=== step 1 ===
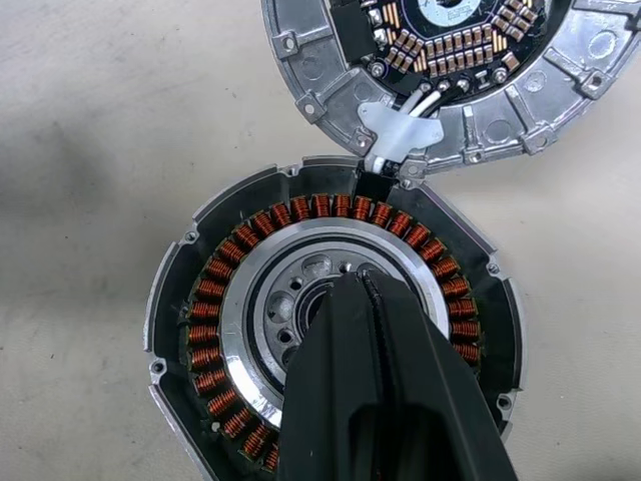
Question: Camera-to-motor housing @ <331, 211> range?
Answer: 12.1 cm.

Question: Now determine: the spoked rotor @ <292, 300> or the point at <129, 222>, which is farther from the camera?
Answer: The point at <129, 222>.

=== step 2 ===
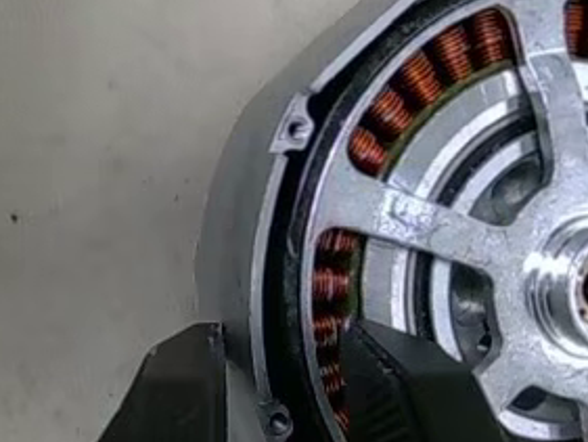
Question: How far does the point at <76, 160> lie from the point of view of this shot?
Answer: 11.1 cm.

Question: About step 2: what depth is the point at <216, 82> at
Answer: 11.8 cm.

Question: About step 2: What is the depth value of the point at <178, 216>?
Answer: 11.7 cm.

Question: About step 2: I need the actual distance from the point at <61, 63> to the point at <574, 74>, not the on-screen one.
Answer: 6.5 cm.

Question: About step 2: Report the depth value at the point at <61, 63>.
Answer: 10.9 cm.

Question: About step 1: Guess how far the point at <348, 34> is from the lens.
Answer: 10.2 cm.

